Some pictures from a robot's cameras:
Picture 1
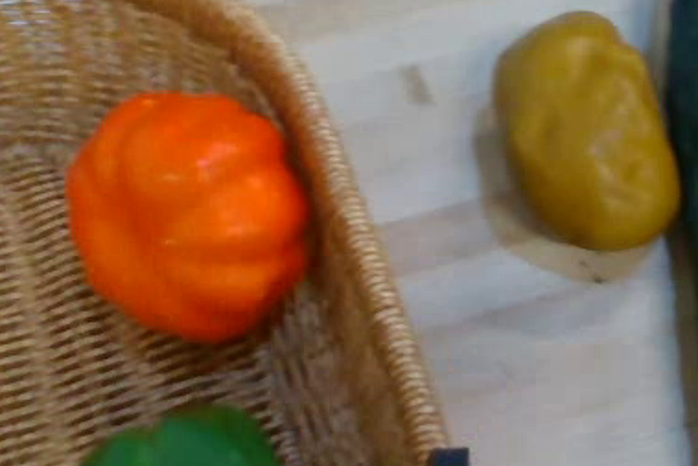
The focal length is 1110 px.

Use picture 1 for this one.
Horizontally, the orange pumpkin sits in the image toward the left.
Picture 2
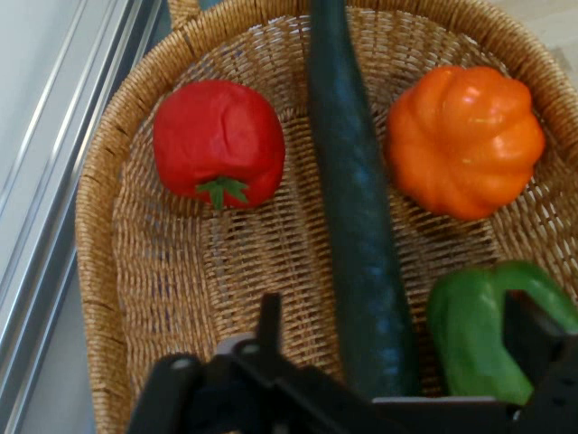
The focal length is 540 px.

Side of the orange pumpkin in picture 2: right.
